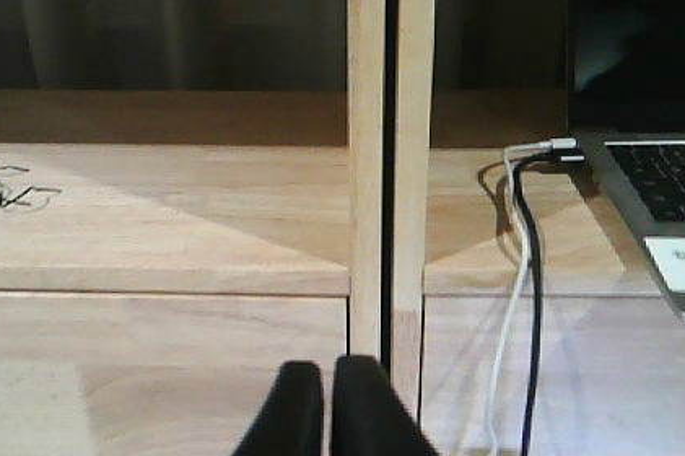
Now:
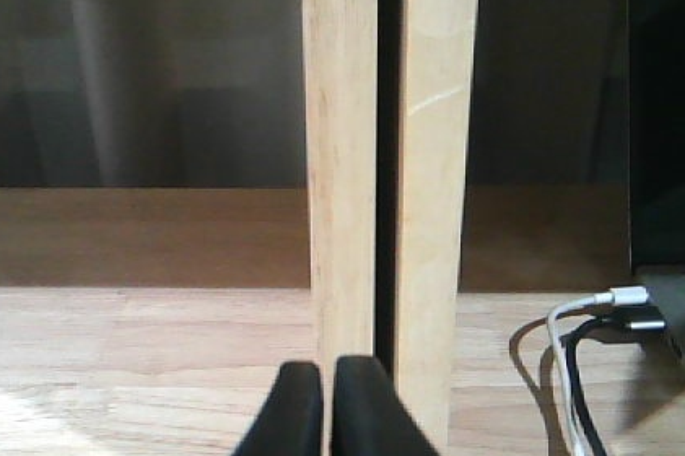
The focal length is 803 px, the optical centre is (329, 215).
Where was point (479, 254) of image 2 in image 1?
[461, 128]
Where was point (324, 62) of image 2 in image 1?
out of view
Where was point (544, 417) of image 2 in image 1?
[496, 209]
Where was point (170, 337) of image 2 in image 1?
[242, 170]
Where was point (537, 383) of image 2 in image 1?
[494, 193]
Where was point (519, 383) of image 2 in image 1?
[482, 193]
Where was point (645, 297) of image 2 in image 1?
[573, 144]
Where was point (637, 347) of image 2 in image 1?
[565, 176]
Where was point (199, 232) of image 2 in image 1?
[255, 116]
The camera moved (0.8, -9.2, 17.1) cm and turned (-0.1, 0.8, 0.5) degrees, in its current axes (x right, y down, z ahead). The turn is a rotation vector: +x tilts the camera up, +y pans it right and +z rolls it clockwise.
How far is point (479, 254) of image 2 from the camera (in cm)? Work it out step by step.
Same point in image 1: (461, 128)
Lens distortion: small
Without the rotation = (461, 128) rotated by (0.1, -0.8, -0.5) degrees = (449, 126)
Shift in y = 126 - 254 = -128 px
Pixels from centre = 126 - 215 = -89 px
Depth = (focal length × move down - pixels from centre × move ahead) / shift = (803 × (-9.2) - (-89) × 17.1) / (-128) = (-7387.6 - (-1521.9)) / (-128) = -5865.7 / (-128) = 45.8 cm
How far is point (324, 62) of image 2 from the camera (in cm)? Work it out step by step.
Same point in image 1: out of view, so can't triangulate
Depth by eye ≈ 19.7 cm
